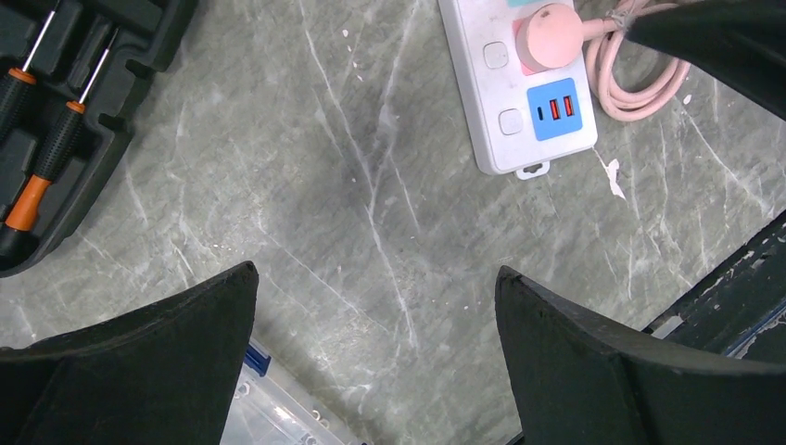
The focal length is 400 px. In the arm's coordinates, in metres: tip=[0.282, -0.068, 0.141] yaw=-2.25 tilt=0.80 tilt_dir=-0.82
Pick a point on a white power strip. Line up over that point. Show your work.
White power strip: at (527, 110)
Going straight down, the gripper lands at: (355, 231)
Offset right in the picture ~ 0.107 m
Offset up in the picture ~ 0.081 m
Picture right, in the arm's axes = (cos(yaw), sin(yaw)) = (cos(-2.25), sin(-2.25)) = (-0.628, -0.778)
Picture up, in the arm's axes = (-sin(yaw), cos(yaw)) = (0.778, -0.628)
Move = offset right * picture right + offset up * picture up = 0.107 * (-0.628, -0.778) + 0.081 * (0.778, -0.628) = (-0.004, -0.134) m
New position = tip + move = (0.282, -0.068) + (-0.004, -0.134) = (0.278, -0.202) m
Distance to move = sqrt((-0.004)**2 + (-0.134)**2) = 0.134 m
Already lined up (within 0.02 m)? 0.134 >= 0.02, so no
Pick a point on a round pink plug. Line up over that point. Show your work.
Round pink plug: at (550, 37)
Going straight down, the gripper lands at: (355, 231)
Offset right in the picture ~ 0.111 m
Offset up in the picture ~ 0.120 m
Picture right, in the arm's axes = (cos(yaw), sin(yaw)) = (cos(-2.25), sin(-2.25)) = (-0.628, -0.778)
Picture up, in the arm's axes = (-sin(yaw), cos(yaw)) = (0.778, -0.628)
Move = offset right * picture right + offset up * picture up = 0.111 * (-0.628, -0.778) + 0.120 * (0.778, -0.628) = (0.024, -0.162) m
New position = tip + move = (0.282, -0.068) + (0.024, -0.162) = (0.306, -0.230) m
Distance to move = sqrt(0.024**2 + (-0.162)**2) = 0.164 m
Already lined up (within 0.02 m)? 0.164 >= 0.02, so no
